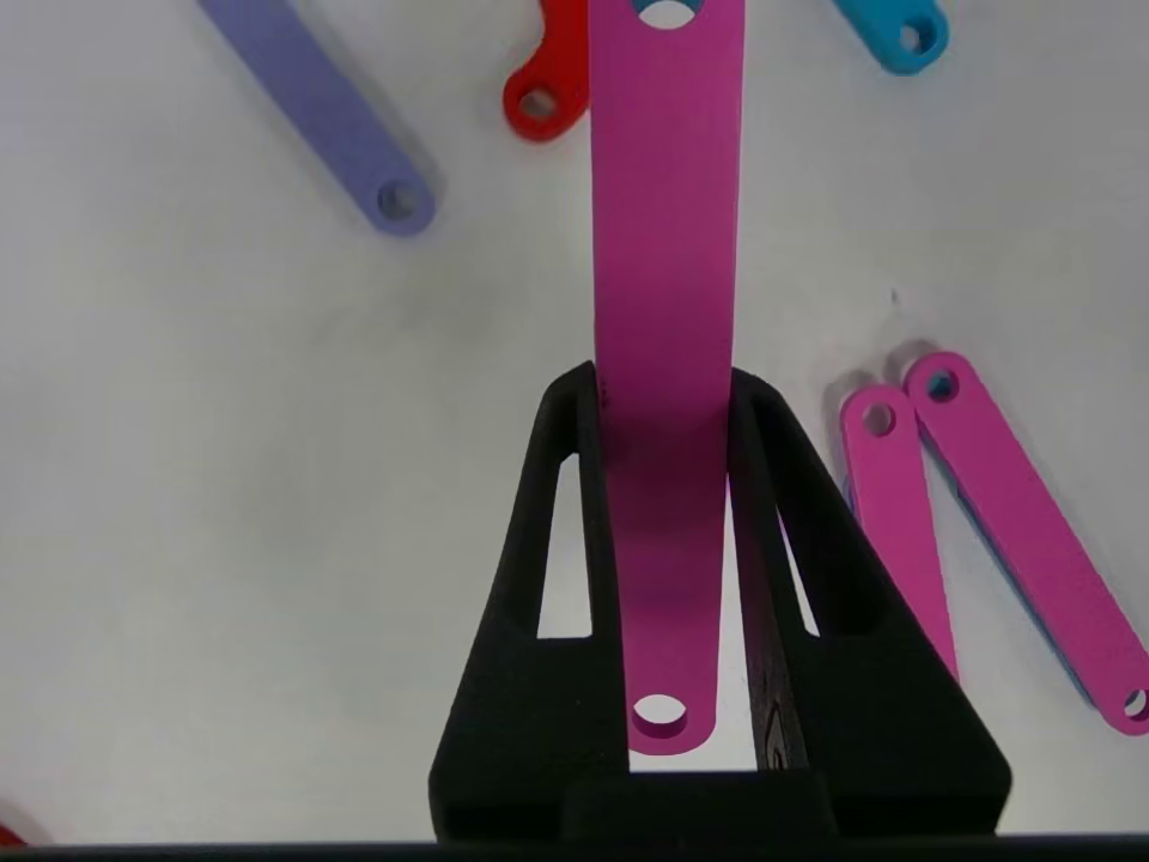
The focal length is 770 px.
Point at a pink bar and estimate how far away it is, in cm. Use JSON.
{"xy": [664, 240], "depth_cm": 10.9}
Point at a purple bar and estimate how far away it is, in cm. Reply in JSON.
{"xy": [327, 114], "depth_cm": 19.4}
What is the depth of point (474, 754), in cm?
6.8
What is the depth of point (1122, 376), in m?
0.222
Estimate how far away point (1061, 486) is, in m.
0.224
